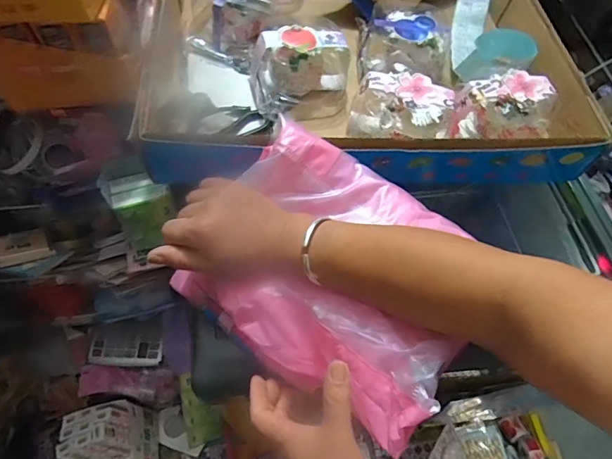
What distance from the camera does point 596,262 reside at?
578 millimetres

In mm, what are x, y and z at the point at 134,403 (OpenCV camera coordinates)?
(-334, 337, 840)

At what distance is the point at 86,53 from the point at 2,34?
0.073m

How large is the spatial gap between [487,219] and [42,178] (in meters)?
0.710

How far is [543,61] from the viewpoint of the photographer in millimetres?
598

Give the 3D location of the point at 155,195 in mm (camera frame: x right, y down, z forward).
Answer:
(-189, -43, 543)

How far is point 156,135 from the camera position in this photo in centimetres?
45.9

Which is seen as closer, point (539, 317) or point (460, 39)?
point (539, 317)

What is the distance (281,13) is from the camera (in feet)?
1.953

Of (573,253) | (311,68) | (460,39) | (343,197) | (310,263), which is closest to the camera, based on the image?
(310,263)

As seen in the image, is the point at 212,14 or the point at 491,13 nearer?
the point at 212,14

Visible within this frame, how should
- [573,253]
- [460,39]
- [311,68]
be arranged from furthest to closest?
[460,39] > [573,253] > [311,68]

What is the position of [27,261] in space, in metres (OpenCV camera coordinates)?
(-0.383, 0.044, 0.594)

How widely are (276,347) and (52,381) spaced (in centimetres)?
68.6

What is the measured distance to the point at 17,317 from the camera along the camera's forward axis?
2.335 ft

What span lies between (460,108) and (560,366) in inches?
15.30

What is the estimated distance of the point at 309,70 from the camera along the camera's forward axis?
562mm

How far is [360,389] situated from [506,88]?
40.1 cm

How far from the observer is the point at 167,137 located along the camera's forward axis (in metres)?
0.466

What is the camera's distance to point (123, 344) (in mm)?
798

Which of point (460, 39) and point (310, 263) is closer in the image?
point (310, 263)

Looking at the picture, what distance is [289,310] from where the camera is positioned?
1.266 ft

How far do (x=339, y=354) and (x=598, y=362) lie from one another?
19.1cm
